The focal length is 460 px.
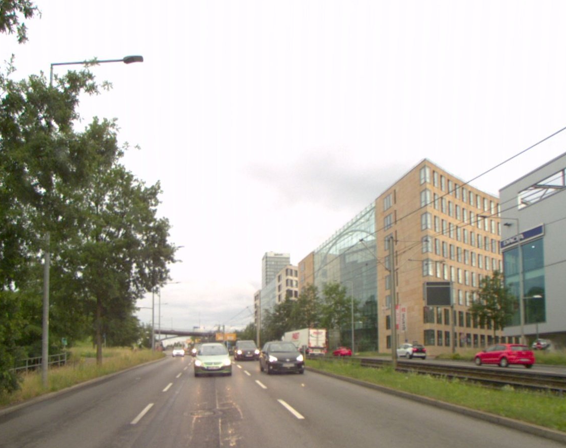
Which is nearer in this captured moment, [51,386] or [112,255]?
[51,386]

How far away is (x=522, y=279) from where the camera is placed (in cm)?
3897

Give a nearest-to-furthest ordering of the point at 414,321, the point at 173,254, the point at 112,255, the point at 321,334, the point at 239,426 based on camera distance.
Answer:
1. the point at 239,426
2. the point at 112,255
3. the point at 173,254
4. the point at 321,334
5. the point at 414,321

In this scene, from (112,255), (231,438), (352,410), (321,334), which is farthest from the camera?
(321,334)

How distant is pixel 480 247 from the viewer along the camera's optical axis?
85988mm

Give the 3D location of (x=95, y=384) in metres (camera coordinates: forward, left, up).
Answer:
(16.60, 7.42, -6.10)

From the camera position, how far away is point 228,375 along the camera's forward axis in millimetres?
20841

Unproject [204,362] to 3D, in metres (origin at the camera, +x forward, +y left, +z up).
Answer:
(20.11, 3.58, -6.15)

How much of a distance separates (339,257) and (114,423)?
77.1 feet

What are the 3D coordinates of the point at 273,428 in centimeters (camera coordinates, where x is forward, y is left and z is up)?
(820, 16, -378)

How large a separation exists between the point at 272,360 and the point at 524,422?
45.7 ft

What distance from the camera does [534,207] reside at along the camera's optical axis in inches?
2143

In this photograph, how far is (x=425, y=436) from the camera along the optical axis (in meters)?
7.64

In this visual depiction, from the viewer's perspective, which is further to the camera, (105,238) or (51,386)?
(105,238)

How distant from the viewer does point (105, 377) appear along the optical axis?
18.8 metres

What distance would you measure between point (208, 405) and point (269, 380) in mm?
7027

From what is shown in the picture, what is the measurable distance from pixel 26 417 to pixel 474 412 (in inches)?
381

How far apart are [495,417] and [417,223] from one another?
6987 cm

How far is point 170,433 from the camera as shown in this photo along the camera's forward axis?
7.68 meters

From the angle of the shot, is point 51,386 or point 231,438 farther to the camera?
point 51,386

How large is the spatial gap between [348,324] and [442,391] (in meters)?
63.4

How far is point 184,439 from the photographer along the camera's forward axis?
282 inches

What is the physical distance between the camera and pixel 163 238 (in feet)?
84.2
